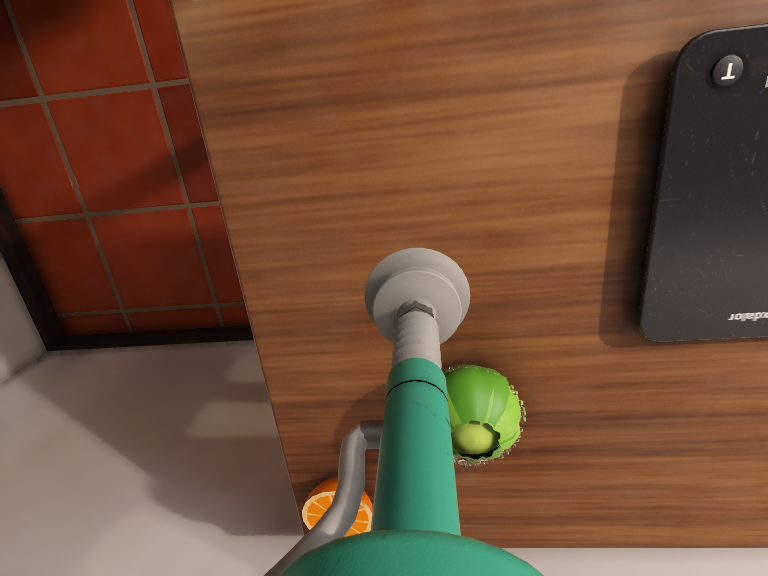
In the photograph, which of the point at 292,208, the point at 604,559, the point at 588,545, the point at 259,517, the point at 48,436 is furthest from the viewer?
the point at 48,436

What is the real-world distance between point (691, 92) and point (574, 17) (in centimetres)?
8.9

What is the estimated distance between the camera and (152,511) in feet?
2.355

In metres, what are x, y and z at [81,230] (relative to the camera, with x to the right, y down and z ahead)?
(-0.813, -0.155, 1.196)

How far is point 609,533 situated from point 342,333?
36.0cm

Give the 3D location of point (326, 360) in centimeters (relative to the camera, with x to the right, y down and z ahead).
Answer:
(-5.3, 6.7, 40.9)

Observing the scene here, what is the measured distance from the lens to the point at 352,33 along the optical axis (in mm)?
301

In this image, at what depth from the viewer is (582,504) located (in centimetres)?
45.7

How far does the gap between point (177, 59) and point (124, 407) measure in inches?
31.14

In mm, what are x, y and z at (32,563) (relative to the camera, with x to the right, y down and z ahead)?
(-516, 405, 654)

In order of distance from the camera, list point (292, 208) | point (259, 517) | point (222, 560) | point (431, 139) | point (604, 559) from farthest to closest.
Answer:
point (259, 517) > point (222, 560) > point (604, 559) > point (292, 208) > point (431, 139)

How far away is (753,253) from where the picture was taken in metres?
0.322

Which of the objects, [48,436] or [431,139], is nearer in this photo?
[431,139]

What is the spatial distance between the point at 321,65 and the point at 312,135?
4.7 cm

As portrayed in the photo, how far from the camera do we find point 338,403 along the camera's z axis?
0.428 meters

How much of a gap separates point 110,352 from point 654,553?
130.2 centimetres

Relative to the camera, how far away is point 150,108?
1.055 meters

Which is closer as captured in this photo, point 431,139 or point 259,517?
point 431,139

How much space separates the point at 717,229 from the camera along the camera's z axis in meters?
0.317

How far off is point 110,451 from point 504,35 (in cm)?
96.2

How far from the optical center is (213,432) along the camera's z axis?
88.0 centimetres

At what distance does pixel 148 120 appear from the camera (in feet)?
3.499
